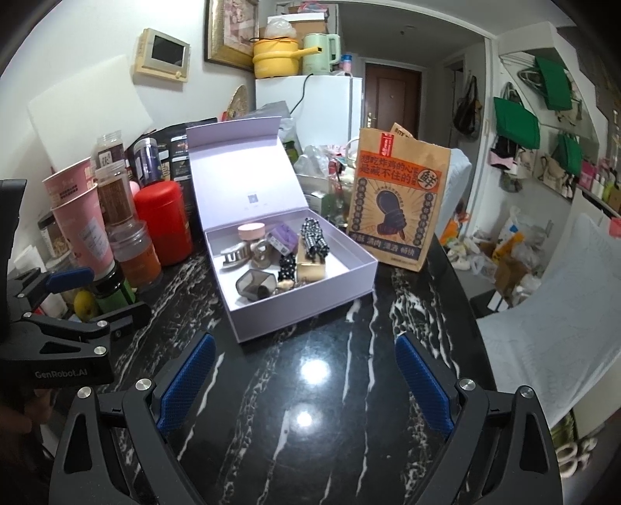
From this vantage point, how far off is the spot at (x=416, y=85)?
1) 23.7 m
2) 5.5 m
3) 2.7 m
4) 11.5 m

3

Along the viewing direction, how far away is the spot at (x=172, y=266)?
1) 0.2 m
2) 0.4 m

2

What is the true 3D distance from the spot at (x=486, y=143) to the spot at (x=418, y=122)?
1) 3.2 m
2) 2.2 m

2

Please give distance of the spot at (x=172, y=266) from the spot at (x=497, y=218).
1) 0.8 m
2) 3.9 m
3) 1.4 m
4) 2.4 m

4

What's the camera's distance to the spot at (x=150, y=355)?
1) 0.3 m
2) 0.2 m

1

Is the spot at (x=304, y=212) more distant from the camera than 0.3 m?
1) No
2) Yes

2

